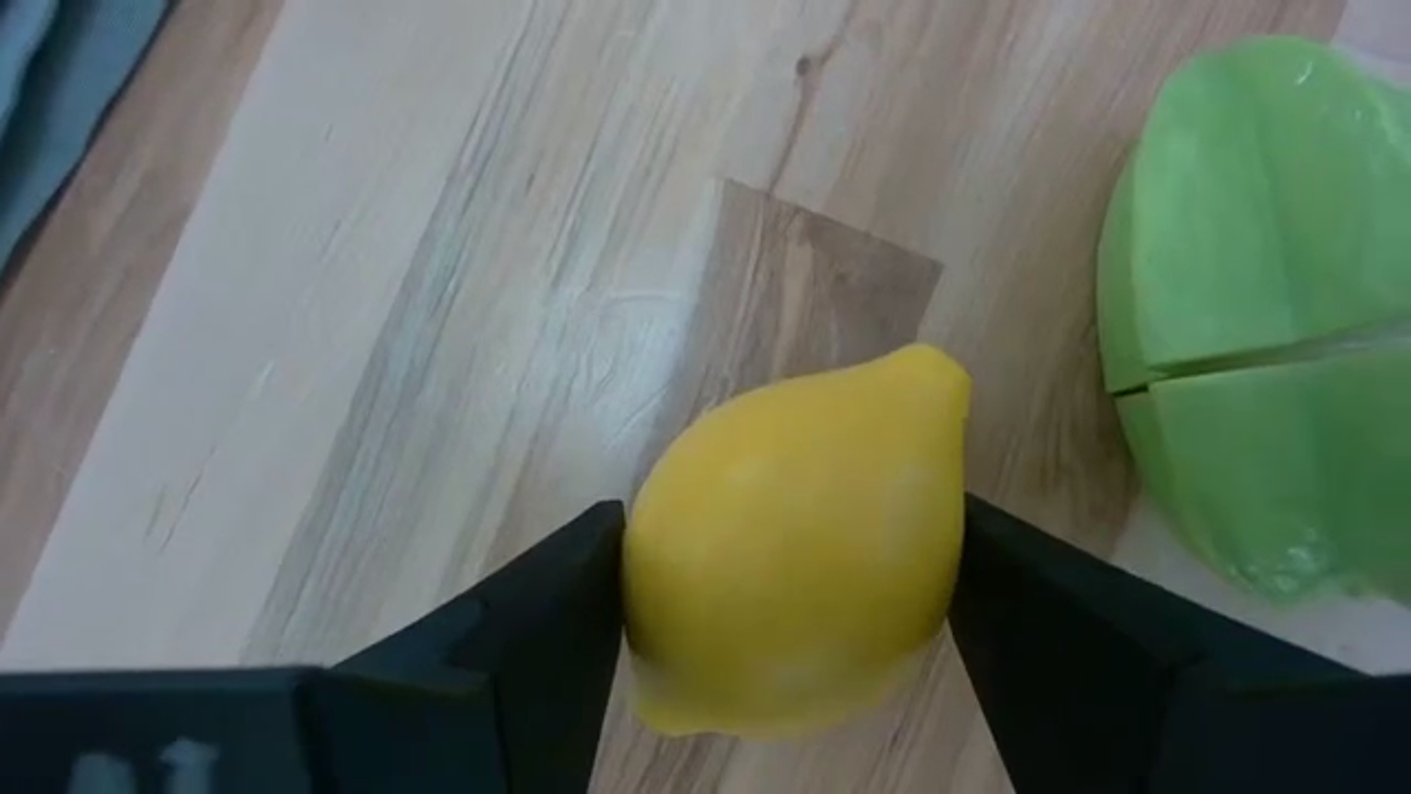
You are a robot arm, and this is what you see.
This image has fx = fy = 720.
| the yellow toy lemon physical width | 4 cm |
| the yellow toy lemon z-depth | 8 cm |
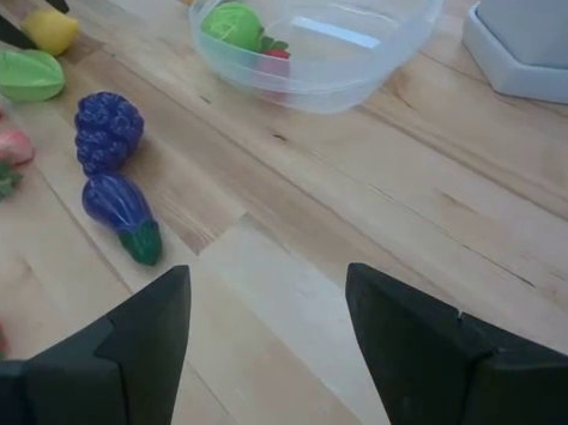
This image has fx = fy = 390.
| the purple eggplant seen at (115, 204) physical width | 3 cm |
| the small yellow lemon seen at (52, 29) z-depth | 38 cm |
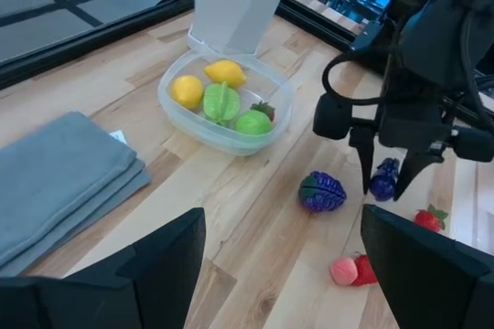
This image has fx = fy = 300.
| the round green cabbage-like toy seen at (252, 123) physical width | 5 cm |
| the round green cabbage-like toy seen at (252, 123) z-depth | 37 cm |
